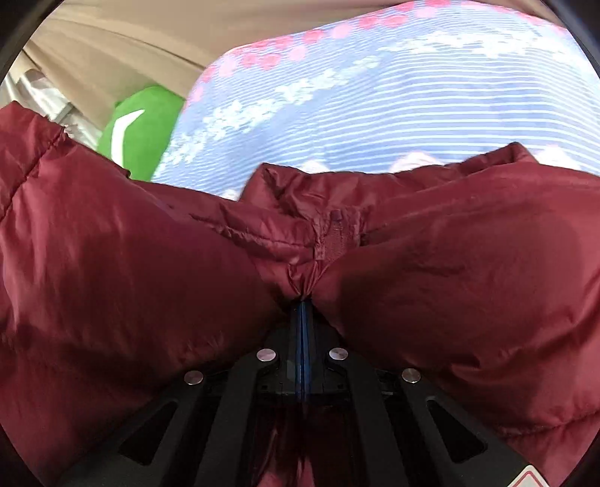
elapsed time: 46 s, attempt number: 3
How far does the camera sit from the bed cover near column 374, row 105?

I'd say 149 mm.

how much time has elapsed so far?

46 s

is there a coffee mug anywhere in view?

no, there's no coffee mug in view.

Distance between the bed cover near column 374, row 105 and the spot at column 474, row 141 please

About 81 mm.

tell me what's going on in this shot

a black gripper is closed on a puffy, shiny dark red fabric item that fills most of the view. behind it there's a blue and white striped cloth with white floral shapes and pink dots along its edge. a green item with a white mark and some beige fabric show up in the background.

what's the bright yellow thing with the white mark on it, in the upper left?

it's actually green rather than yellow, and looks like some soft item with a white curved mark, though i can't tell exactly what it is.

Kindly provide the distance between the spot at column 427, row 98 and the spot at column 327, row 74.

I get 121 mm.

I'd like the distance from the camera to the spot at column 418, row 203.

Roughly 118 mm from the viewpoint.

